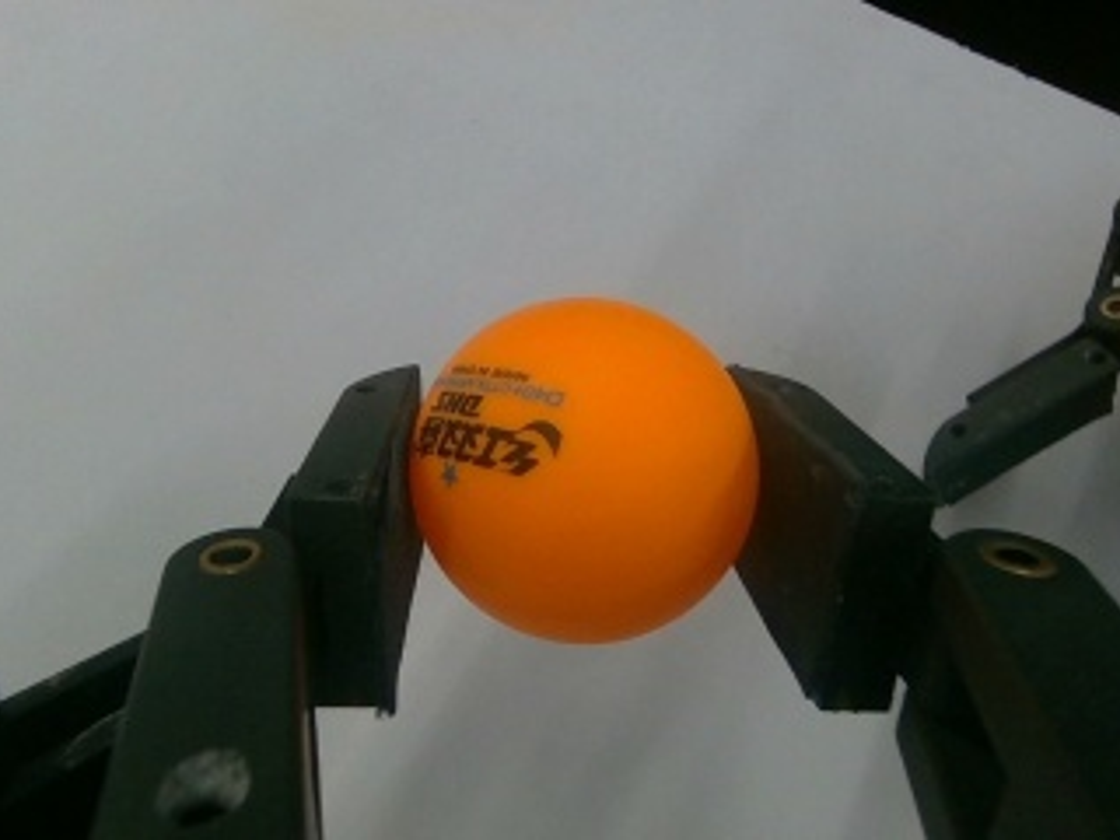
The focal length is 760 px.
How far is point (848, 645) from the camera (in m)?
0.074
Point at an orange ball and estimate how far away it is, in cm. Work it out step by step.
Pixel: (582, 446)
Edge pixels: (462, 349), (705, 591)
Apparent span = √((705 − 462)² + (591 − 349)²) = 343 px
Actual span ≈ 3.4 cm
Depth = focal length × actual span ÷ apparent span = 760 × 3.4 ÷ 343 = 7.5 cm
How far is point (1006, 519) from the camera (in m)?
0.193
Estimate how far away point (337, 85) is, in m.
0.235
